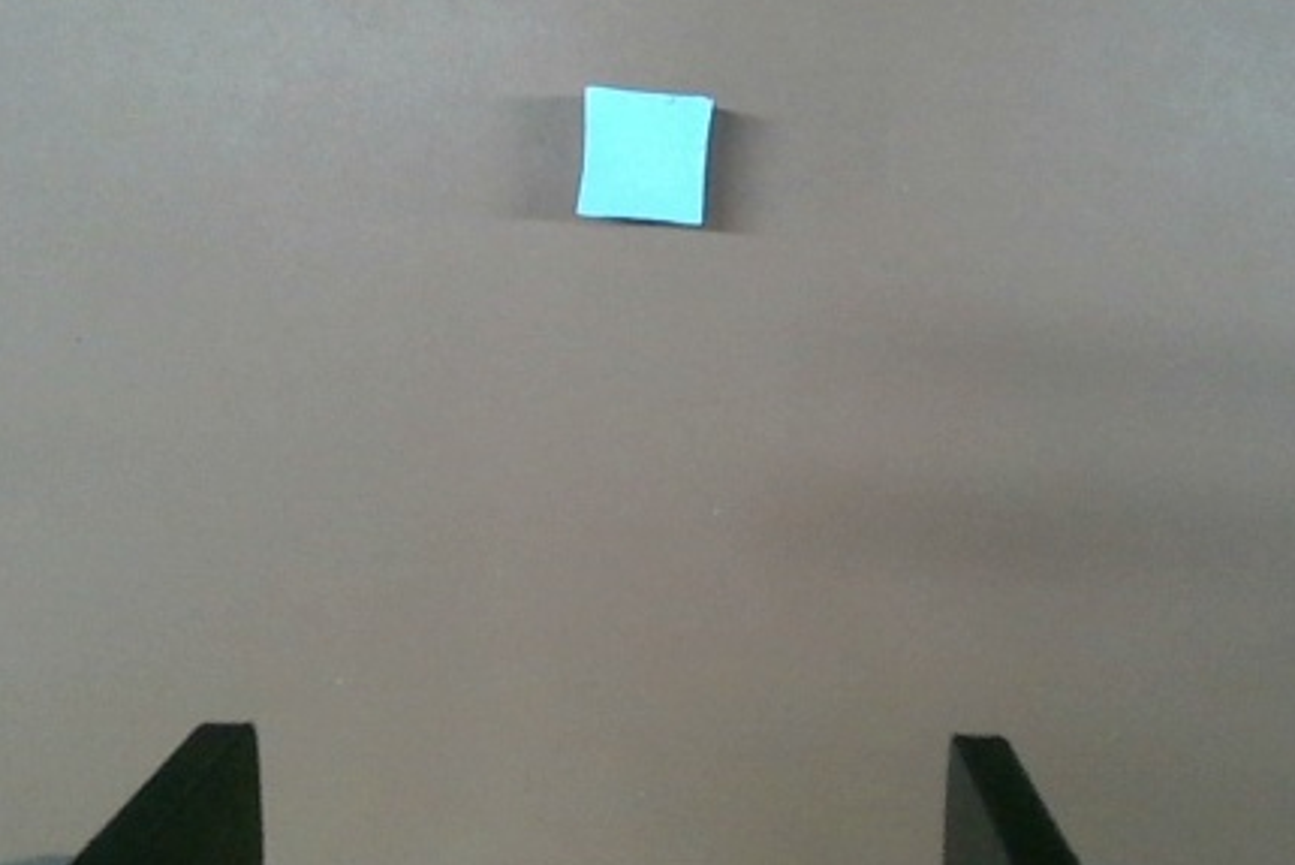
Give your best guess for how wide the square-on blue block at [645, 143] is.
6 centimeters
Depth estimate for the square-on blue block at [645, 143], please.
55 centimeters
